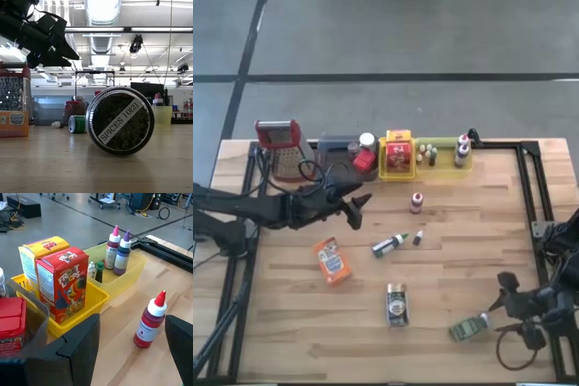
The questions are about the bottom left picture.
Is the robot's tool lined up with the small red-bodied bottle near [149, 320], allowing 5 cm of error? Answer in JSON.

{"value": false}

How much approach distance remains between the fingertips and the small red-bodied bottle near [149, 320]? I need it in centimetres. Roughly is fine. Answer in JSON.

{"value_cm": 14}

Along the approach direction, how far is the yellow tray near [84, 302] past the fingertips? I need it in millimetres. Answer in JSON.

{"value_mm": 229}

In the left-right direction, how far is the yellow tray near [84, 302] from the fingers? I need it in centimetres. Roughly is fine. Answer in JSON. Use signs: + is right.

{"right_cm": -8}

